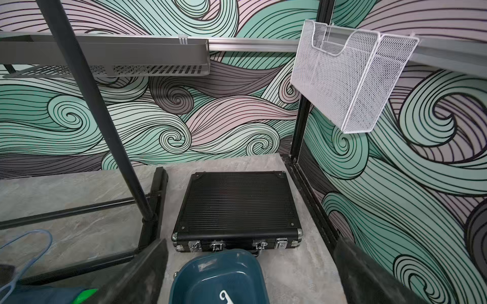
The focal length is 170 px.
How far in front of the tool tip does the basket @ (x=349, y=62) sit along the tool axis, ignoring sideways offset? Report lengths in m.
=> 0.268 metres
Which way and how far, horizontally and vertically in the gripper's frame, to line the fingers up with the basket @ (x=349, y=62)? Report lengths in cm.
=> 17.3 centimetres to the right, then 8.3 centimetres up
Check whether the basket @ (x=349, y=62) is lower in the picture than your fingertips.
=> no
